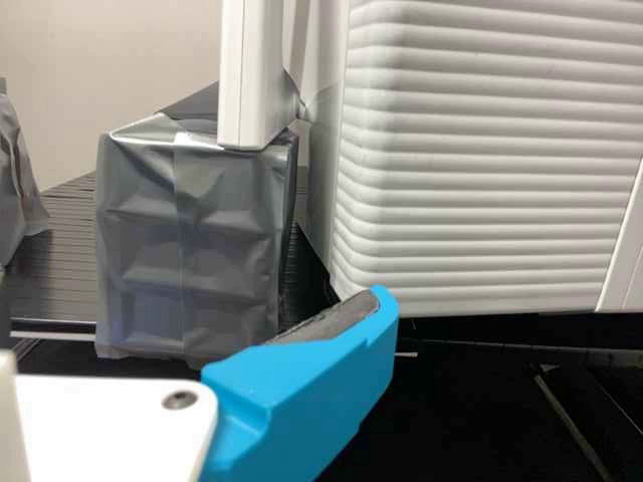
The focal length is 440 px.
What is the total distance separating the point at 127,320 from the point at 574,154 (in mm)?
224

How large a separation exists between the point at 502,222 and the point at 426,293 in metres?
0.045

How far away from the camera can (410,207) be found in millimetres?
186

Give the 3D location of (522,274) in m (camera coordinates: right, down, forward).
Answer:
(0.092, 0.015, 0.200)

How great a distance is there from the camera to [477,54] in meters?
0.167

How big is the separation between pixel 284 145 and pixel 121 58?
2.773 ft

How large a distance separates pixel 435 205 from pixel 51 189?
1.703 ft

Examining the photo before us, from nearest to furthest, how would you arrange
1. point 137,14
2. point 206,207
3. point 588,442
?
1. point 206,207
2. point 588,442
3. point 137,14

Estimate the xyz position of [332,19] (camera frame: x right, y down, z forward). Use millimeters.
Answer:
(5, -108, 214)

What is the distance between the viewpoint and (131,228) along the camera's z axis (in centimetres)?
21.0

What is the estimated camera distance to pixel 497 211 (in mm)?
190

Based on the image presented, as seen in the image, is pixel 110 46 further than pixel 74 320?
Yes

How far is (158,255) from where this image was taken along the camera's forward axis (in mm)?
215

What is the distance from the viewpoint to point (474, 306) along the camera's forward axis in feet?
0.673

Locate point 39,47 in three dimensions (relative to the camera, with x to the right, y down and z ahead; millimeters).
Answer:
(-568, -393, 894)

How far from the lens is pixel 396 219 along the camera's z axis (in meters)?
0.187

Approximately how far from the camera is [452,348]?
0.880 ft

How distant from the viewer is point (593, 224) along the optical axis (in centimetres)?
19.5

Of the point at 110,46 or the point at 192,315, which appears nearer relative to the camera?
the point at 192,315

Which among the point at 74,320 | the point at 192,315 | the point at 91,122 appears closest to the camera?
the point at 192,315

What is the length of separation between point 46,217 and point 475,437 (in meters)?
0.402

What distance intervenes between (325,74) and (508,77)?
99 mm
